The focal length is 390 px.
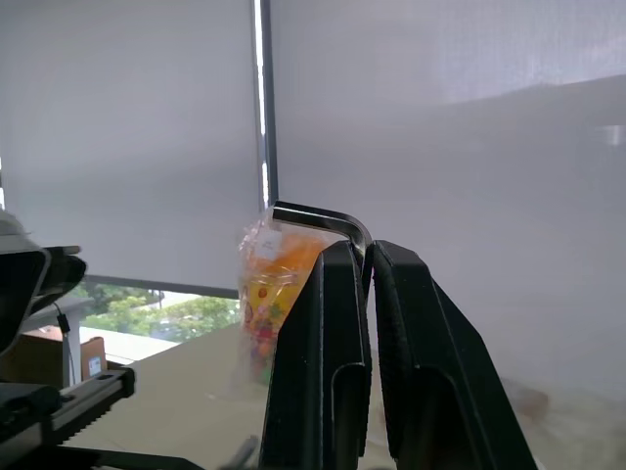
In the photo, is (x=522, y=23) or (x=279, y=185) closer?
(x=522, y=23)

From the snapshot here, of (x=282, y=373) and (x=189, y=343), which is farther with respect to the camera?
(x=189, y=343)

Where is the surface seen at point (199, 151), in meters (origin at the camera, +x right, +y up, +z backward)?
(-0.253, 0.191, -0.884)

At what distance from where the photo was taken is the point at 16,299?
134 mm

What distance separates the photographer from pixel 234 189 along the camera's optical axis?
0.865m

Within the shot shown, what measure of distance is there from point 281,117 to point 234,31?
208 mm

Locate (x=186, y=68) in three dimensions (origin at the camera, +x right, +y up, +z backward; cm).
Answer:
(-27.8, 37.6, -86.5)

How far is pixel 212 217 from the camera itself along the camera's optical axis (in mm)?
898

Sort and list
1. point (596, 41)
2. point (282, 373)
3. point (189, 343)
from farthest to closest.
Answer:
point (189, 343) → point (596, 41) → point (282, 373)

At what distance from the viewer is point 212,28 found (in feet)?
2.716

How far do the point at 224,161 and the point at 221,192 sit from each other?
0.071 meters

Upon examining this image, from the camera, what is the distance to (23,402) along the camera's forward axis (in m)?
0.125

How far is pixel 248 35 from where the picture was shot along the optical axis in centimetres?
80.0

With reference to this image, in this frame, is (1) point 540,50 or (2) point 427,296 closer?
(2) point 427,296

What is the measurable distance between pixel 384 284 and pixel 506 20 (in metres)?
0.662

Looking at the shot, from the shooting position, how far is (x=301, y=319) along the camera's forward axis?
0.069 metres

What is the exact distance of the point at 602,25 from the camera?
524 mm

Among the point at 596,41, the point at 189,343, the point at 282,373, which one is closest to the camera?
the point at 282,373

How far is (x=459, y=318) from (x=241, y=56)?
2.816 feet

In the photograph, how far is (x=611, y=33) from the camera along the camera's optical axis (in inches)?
20.52

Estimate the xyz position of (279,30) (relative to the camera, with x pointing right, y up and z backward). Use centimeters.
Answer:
(-6.1, 41.4, -77.9)

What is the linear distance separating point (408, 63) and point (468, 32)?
10.1 centimetres
